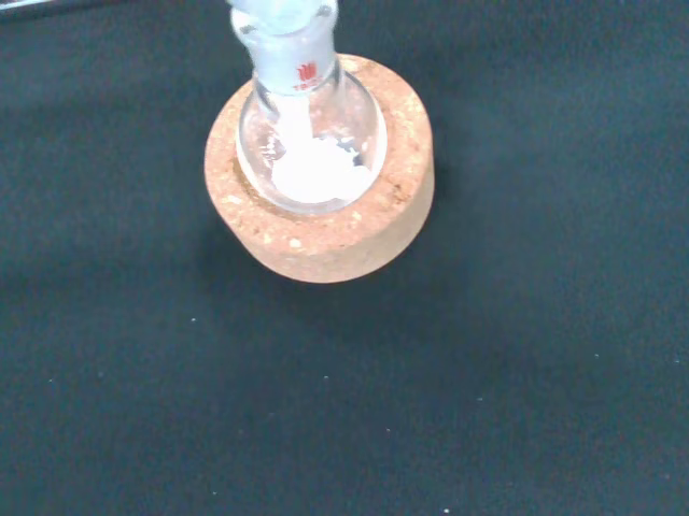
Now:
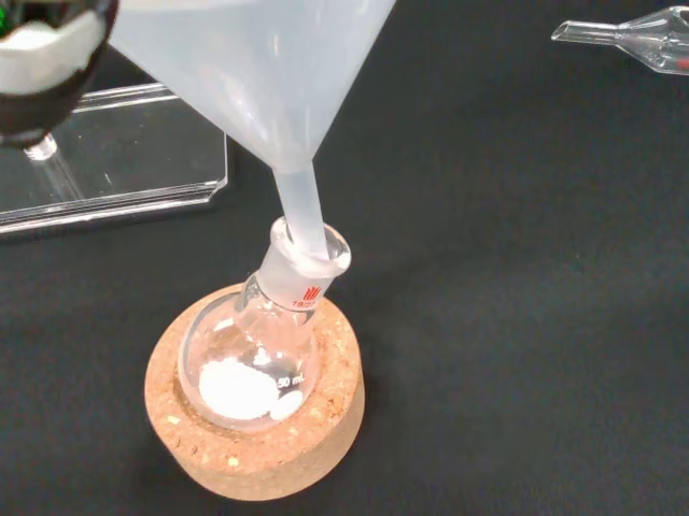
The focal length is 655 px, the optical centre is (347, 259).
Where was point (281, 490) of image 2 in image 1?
[343, 274]
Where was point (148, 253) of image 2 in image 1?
[202, 24]
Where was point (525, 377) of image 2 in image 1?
[615, 169]
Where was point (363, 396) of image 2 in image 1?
[432, 183]
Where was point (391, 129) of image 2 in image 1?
out of view
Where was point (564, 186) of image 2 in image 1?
out of view
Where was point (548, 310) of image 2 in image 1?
[652, 94]
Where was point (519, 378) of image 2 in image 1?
[608, 170]
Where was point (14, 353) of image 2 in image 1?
[74, 129]
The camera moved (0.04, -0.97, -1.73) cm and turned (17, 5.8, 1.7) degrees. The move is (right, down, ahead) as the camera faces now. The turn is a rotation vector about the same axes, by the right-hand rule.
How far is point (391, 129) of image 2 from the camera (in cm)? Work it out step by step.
Same point in image 1: out of view, so can't triangulate
Estimated depth: about 36.1 cm
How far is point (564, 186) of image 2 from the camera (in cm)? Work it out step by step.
Same point in image 1: out of view, so can't triangulate
Estimated depth: about 32.4 cm
